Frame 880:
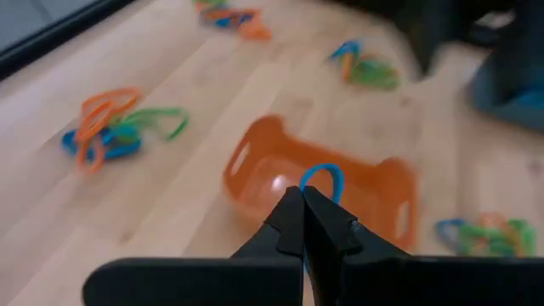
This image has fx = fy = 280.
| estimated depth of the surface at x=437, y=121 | 370 mm. |
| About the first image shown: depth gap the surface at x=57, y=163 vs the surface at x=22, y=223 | 36 mm. |
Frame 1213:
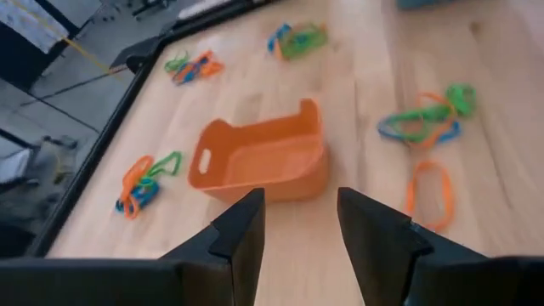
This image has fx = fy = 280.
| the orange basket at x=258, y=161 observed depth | 354 mm. |
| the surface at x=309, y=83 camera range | 403 mm. |
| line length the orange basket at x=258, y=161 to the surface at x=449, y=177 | 208 mm. |
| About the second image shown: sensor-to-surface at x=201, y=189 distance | 289 mm. |
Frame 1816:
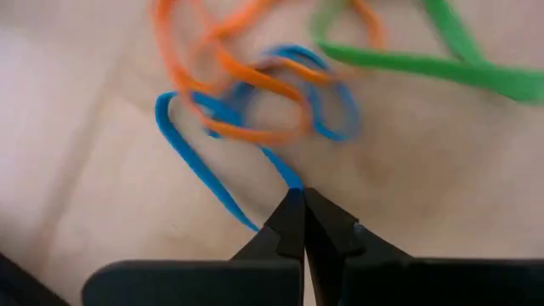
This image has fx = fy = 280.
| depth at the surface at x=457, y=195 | 100 mm. |
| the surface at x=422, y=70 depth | 94 mm. |
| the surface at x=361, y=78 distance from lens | 98 mm. |
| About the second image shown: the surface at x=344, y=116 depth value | 341 mm. |
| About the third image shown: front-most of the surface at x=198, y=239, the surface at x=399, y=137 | The surface at x=399, y=137. |
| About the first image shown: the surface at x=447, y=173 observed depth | 318 mm. |
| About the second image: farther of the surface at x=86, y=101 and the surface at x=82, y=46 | The surface at x=82, y=46. |
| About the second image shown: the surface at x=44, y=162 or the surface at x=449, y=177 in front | The surface at x=449, y=177. |
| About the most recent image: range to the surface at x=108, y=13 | 113 mm. |
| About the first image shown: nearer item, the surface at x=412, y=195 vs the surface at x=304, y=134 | The surface at x=412, y=195. |
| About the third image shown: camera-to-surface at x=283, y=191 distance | 112 mm. |
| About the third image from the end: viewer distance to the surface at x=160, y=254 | 232 mm. |
